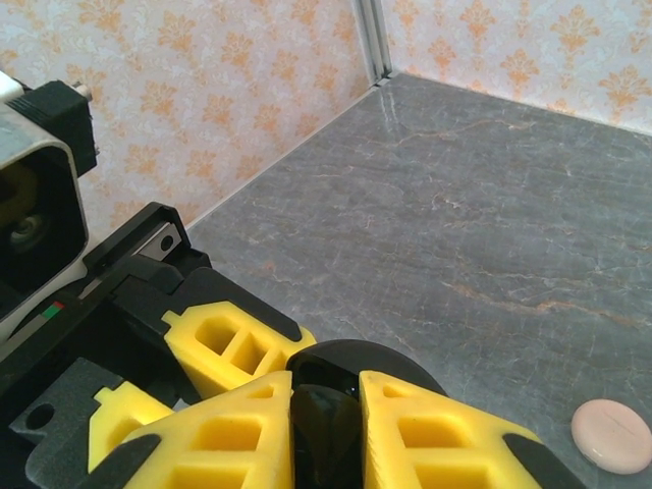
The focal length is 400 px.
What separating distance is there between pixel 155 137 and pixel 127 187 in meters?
0.090

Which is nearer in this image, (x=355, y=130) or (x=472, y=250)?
(x=472, y=250)

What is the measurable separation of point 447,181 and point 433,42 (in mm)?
302

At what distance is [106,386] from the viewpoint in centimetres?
9.5

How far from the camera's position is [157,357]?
4.64 inches

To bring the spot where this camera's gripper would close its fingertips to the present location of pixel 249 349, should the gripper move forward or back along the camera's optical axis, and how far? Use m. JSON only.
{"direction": "forward", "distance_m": 0.019}

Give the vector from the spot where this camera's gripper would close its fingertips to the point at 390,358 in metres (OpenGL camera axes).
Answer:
(0.015, 0.006, -0.006)

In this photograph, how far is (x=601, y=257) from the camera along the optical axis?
0.394 metres

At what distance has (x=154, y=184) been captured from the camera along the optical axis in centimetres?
63.6

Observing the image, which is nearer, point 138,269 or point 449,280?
point 138,269

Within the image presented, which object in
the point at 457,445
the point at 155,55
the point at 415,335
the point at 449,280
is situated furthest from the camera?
the point at 155,55

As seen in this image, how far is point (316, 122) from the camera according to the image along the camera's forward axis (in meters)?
0.781

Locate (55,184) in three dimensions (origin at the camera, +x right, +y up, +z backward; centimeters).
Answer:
(-6.9, 1.4, -10.0)

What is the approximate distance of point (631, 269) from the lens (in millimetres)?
378

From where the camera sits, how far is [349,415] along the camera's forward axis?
8.3 centimetres

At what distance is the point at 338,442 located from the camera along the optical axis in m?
0.081

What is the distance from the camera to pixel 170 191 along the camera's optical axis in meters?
0.658

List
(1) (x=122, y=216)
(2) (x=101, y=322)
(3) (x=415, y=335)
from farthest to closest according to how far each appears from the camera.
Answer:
(1) (x=122, y=216) > (3) (x=415, y=335) > (2) (x=101, y=322)

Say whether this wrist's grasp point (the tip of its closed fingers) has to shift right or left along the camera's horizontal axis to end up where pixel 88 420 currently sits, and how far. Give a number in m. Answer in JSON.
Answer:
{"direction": "left", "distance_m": 0.055}

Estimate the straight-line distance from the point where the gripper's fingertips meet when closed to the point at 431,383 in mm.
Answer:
24

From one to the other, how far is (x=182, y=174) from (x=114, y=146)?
11.2 centimetres

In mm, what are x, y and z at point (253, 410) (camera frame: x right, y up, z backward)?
(-14, -31, -72)

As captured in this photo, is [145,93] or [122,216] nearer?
[145,93]

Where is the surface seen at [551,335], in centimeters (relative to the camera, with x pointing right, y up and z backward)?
(20.1, -8.6, -35.9)

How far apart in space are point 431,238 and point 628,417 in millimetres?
244

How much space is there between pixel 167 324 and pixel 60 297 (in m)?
0.036

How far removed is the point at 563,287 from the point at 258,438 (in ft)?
1.305
